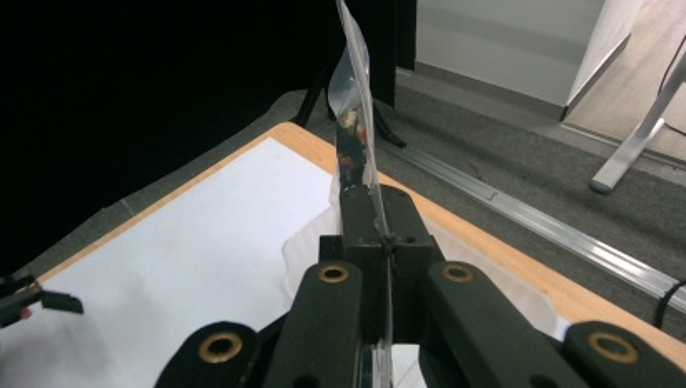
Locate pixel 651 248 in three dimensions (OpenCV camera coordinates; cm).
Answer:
(96.5, 17.2, 112.9)

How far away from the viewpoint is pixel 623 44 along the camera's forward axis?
184.8cm

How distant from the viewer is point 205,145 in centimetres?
148.0

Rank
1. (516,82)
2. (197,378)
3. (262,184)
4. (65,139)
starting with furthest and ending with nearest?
(516,82), (65,139), (262,184), (197,378)

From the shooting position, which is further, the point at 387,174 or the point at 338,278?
the point at 387,174

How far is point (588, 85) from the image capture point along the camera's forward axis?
5.441 feet

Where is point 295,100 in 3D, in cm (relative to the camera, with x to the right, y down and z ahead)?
(-23.8, -46.9, 181.9)

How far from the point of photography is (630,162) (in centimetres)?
132.7

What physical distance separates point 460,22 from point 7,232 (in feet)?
6.214

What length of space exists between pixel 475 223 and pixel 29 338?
1.188 meters

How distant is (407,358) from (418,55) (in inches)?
72.62

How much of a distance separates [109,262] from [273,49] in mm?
1188

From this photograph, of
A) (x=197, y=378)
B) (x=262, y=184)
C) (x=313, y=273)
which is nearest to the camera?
(x=197, y=378)

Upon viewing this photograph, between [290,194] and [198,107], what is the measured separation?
0.999 meters

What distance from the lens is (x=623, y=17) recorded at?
1.549 m

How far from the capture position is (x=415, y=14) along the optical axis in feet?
5.742

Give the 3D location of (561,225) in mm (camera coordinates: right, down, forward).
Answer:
(742, 107, 1224)

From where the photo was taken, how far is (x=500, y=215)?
1280 mm

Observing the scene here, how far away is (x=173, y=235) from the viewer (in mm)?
517

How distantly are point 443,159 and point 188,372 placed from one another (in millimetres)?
1523

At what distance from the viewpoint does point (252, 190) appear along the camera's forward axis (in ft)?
1.840

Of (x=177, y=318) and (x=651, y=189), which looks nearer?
(x=177, y=318)

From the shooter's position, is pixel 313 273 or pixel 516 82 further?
pixel 516 82
